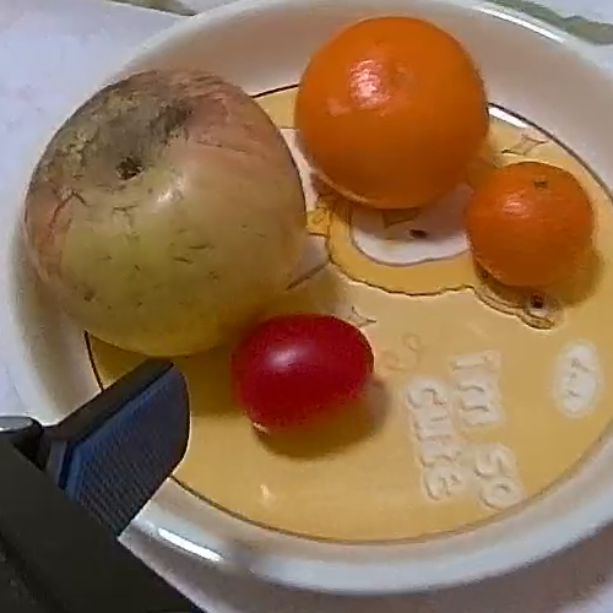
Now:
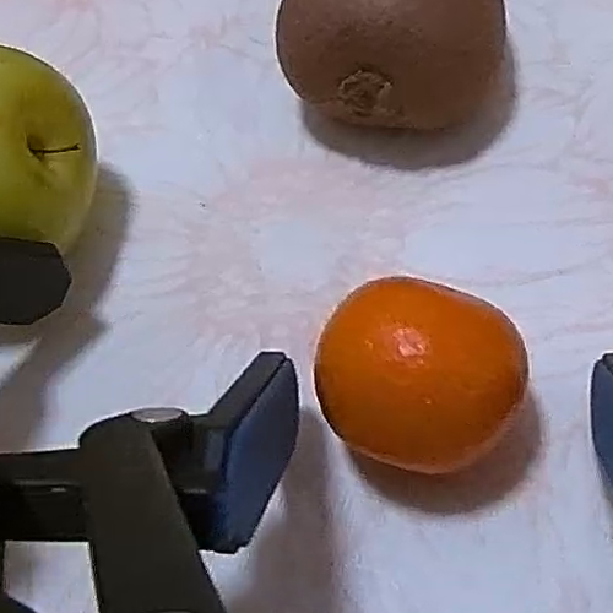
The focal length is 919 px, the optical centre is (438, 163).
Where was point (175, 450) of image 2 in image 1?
on the gripper
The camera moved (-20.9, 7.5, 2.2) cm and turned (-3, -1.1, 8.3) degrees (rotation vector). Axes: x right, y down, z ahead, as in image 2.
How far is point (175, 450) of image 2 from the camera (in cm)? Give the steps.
Same point in image 1: it moves with the camera, so can't triangulate
Depth ≈ 9.9 cm
